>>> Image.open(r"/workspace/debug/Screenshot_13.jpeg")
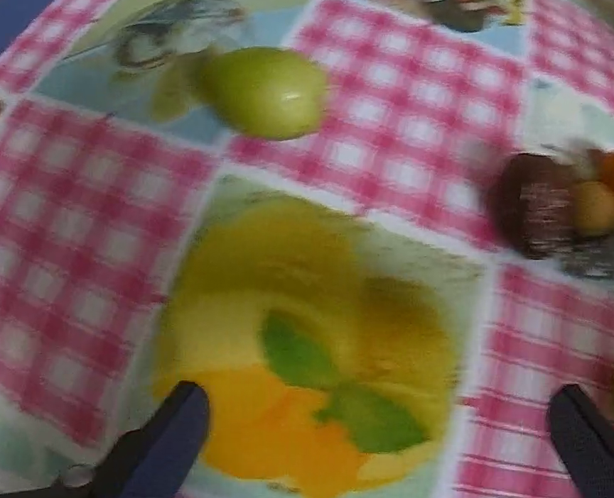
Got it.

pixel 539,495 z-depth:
126 millimeters
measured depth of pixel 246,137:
174 millimeters
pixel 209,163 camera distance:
169 millimeters
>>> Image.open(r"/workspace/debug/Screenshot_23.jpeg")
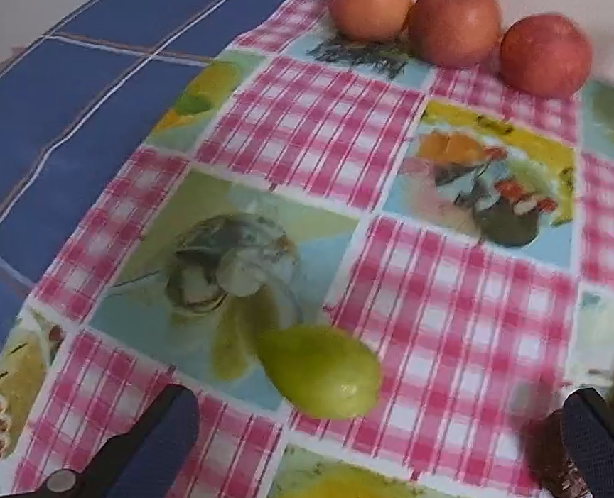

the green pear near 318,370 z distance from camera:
161 millimeters
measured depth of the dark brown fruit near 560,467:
140 millimeters
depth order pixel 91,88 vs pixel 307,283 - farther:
pixel 91,88
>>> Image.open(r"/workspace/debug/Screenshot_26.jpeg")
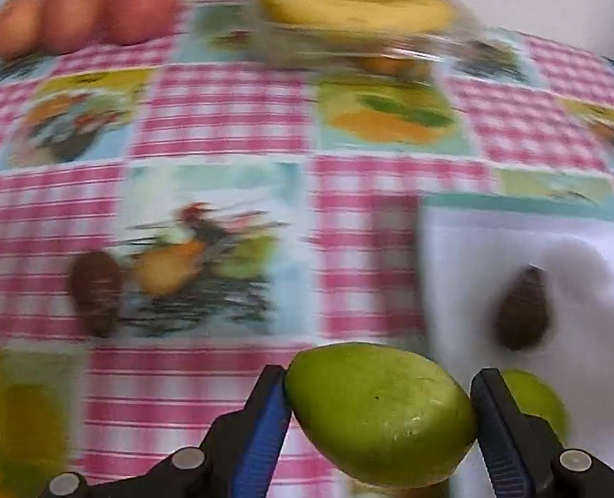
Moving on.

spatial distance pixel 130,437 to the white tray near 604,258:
296 millimeters
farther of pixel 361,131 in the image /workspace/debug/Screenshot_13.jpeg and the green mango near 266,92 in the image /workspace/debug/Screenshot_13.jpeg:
pixel 361,131 in the image /workspace/debug/Screenshot_13.jpeg
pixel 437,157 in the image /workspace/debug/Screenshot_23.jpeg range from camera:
251 millimeters
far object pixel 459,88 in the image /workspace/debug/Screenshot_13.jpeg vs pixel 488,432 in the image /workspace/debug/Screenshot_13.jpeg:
pixel 459,88 in the image /workspace/debug/Screenshot_13.jpeg
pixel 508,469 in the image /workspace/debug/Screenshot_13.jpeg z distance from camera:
131 millimeters
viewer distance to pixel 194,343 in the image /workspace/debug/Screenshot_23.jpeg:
201 millimeters
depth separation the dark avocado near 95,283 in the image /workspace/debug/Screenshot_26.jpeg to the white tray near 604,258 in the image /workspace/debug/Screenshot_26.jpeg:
46 millimeters
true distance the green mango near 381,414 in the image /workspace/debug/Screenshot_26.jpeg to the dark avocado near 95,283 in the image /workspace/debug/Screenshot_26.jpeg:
157 millimeters
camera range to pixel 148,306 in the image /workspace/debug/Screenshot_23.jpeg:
212 millimeters
